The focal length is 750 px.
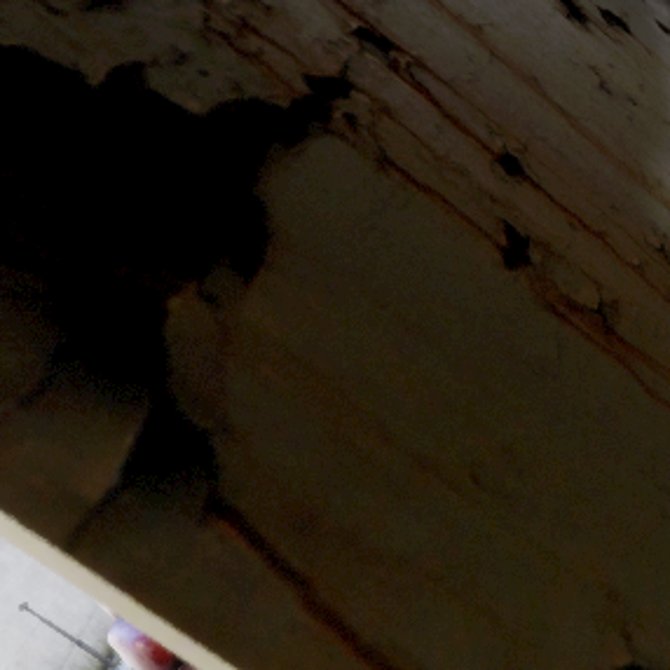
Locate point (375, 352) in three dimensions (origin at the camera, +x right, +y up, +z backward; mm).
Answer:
(31, -13, -551)

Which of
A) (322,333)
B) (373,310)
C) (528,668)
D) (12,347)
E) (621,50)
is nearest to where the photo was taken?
(12,347)

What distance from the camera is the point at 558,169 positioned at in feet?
3.21

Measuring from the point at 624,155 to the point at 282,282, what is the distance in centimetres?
84

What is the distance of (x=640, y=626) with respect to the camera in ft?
1.73

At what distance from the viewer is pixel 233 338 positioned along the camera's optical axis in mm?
482

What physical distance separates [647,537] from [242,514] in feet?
1.19

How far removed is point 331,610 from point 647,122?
125 cm

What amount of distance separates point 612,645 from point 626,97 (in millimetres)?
1170

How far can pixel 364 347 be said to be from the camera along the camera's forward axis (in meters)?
0.55

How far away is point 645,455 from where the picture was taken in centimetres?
67

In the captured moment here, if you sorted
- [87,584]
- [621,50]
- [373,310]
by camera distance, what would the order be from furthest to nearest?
[621,50] > [373,310] > [87,584]

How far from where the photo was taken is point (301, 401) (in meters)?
0.48

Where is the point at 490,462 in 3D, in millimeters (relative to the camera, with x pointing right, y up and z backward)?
(114, -94, -546)

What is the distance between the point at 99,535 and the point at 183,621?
2.3 inches

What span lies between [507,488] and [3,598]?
85.4 feet

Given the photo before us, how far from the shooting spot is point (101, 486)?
374 mm

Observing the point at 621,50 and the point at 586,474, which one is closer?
the point at 586,474

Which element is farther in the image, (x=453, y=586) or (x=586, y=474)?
(x=586, y=474)

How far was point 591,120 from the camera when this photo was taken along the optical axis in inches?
46.8

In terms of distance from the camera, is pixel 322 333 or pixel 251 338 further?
pixel 322 333

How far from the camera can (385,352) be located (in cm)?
56

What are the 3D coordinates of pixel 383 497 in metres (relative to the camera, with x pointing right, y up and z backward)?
(0.03, -0.10, -0.47)
